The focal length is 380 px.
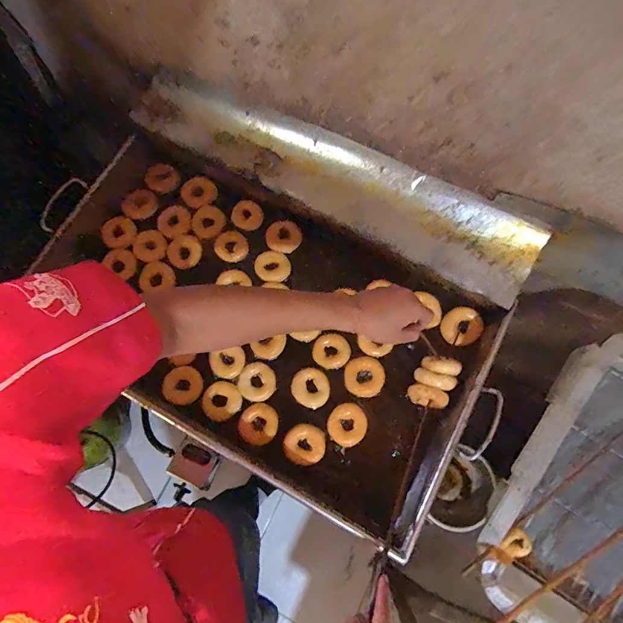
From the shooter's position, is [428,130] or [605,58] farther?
[428,130]

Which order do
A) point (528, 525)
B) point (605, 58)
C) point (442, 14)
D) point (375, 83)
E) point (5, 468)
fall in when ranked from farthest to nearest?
point (528, 525), point (375, 83), point (442, 14), point (605, 58), point (5, 468)

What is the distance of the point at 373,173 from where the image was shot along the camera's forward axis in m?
0.708

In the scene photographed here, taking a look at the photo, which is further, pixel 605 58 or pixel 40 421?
pixel 605 58

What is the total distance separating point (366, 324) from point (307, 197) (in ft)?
1.138

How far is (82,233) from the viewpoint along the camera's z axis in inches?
31.38

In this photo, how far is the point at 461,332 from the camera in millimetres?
750

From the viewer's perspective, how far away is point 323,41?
0.537m

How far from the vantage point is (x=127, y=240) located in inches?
31.30

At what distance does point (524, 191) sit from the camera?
60.4 cm

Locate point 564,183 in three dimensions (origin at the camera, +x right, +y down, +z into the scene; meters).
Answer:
(0.371, -0.187, 0.562)

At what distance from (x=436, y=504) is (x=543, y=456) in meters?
0.402

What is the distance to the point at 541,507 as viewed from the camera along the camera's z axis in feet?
2.267

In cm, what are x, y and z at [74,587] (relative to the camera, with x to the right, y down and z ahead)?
(-14.3, 16.7, 23.2)

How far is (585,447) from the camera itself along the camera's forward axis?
0.691m

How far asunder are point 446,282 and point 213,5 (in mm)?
567

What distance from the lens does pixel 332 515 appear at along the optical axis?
1.996ft

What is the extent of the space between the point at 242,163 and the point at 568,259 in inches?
25.24

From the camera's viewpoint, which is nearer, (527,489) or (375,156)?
(527,489)

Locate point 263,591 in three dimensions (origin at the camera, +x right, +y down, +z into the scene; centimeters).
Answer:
(-16.6, 96.8, 132.3)

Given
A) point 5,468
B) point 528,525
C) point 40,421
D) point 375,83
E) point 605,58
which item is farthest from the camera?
point 528,525

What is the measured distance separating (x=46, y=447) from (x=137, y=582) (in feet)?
0.565

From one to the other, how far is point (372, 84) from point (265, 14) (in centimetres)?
17.4
